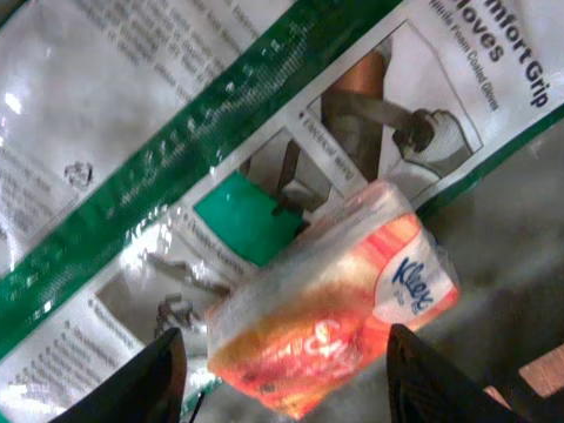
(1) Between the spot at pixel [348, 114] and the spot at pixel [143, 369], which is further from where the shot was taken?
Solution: The spot at pixel [348, 114].
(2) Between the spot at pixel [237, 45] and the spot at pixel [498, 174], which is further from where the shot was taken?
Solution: The spot at pixel [498, 174].
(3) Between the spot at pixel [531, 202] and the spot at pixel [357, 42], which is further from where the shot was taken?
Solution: The spot at pixel [531, 202].
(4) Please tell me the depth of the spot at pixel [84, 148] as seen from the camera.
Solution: About 0.117 m.
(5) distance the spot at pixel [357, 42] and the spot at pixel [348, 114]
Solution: About 0.021 m.
